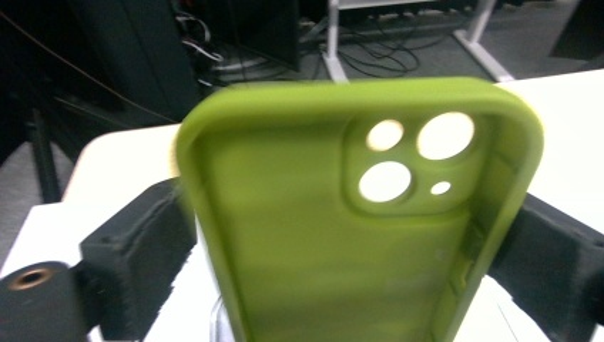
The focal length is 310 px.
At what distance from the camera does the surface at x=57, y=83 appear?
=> I'd estimate 94.1 cm.
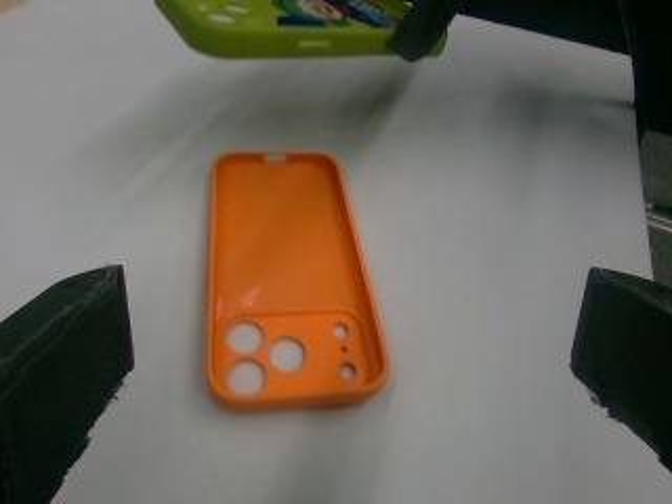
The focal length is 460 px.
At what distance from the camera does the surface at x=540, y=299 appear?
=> I'd estimate 24.1 cm.
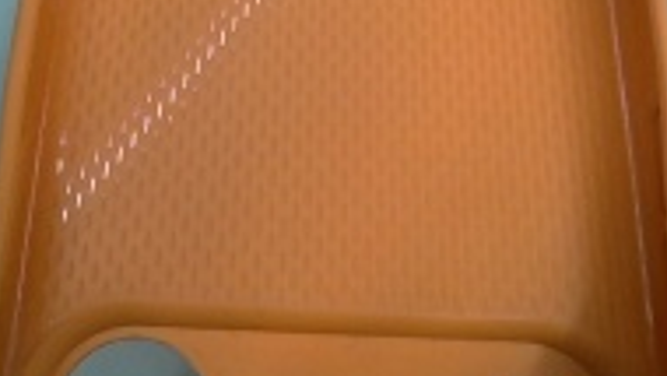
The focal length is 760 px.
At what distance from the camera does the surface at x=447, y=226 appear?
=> I'd estimate 9.0 cm.
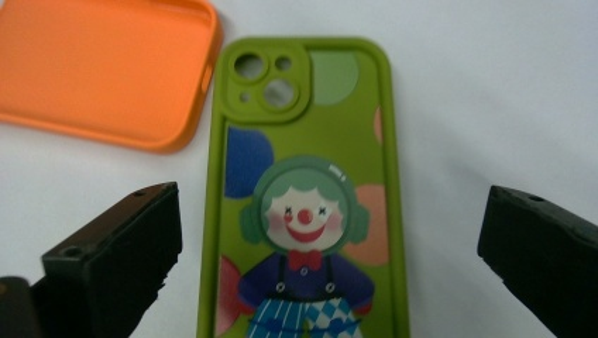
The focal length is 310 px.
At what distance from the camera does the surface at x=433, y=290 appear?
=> I'd estimate 11.8 cm.
